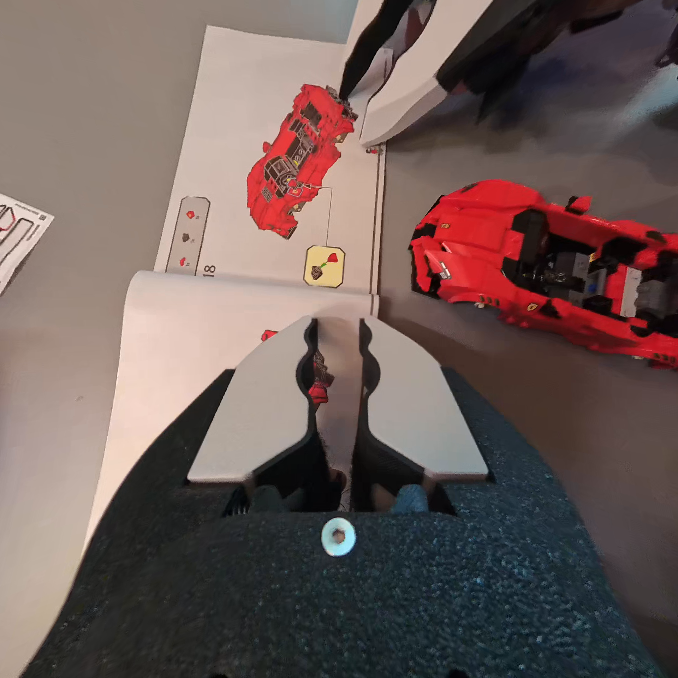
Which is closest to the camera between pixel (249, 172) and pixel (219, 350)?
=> pixel (219, 350)
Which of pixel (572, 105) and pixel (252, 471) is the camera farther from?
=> pixel (572, 105)
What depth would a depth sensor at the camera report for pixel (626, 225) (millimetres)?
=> 148mm
